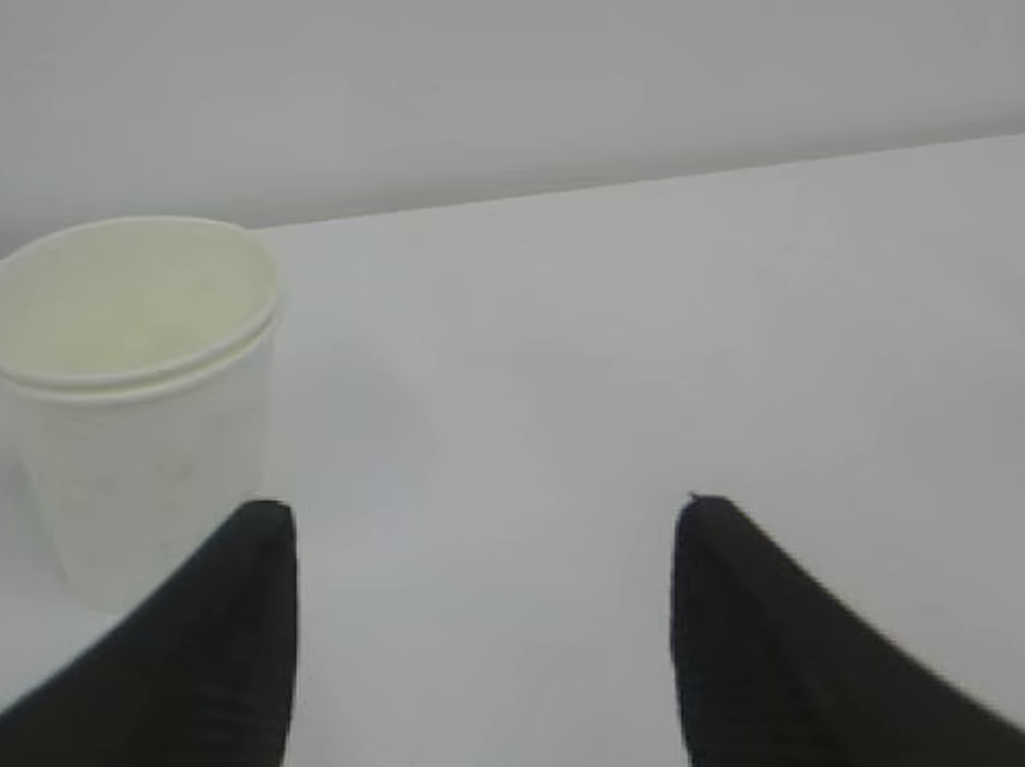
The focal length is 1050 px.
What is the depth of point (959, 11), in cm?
56.8
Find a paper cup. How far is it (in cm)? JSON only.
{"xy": [127, 407], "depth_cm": 23.4}
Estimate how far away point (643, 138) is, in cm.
54.5
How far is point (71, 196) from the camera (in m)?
0.460
